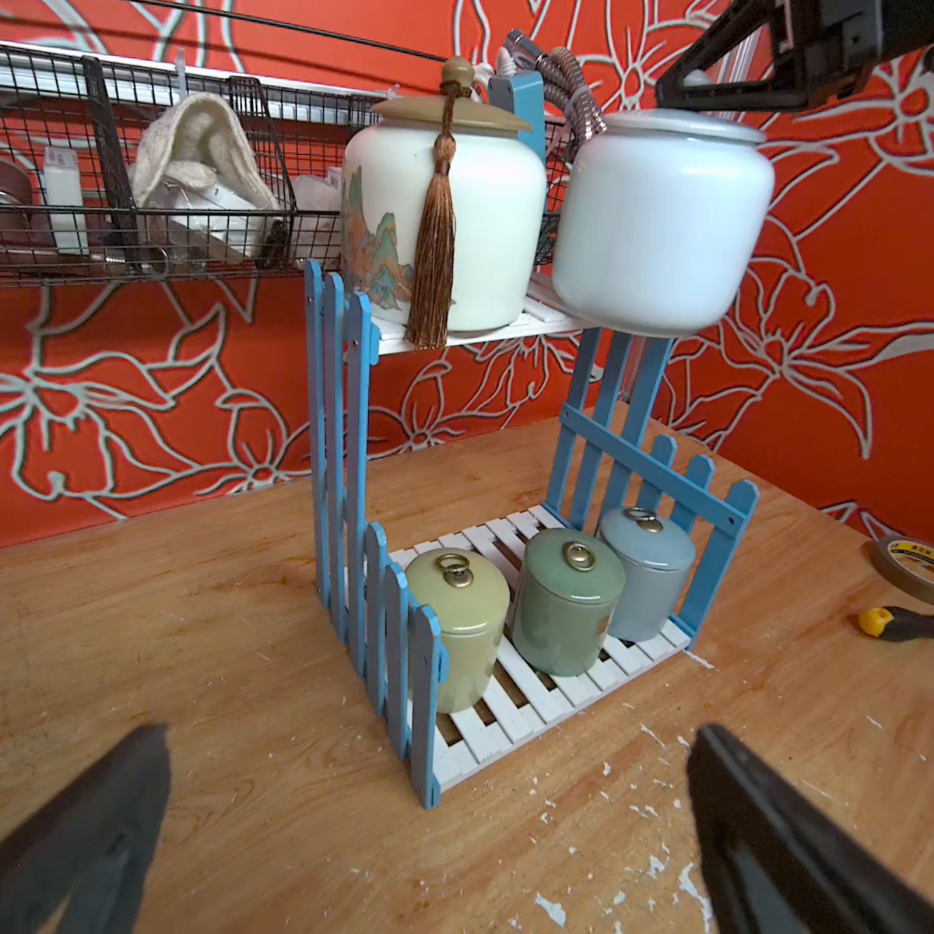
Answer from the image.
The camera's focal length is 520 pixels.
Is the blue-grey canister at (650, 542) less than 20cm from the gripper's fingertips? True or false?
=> False.
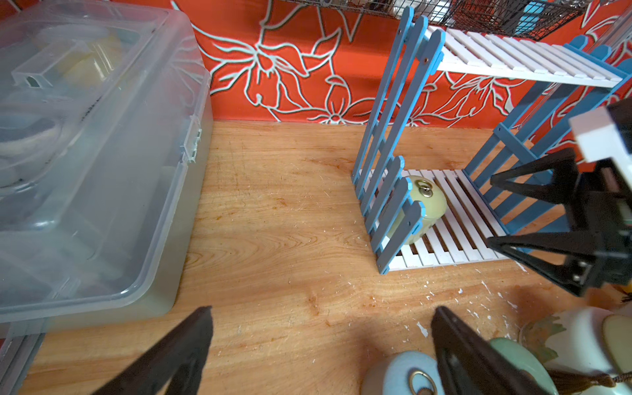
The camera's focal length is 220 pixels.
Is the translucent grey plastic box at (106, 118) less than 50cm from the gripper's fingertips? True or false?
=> True.
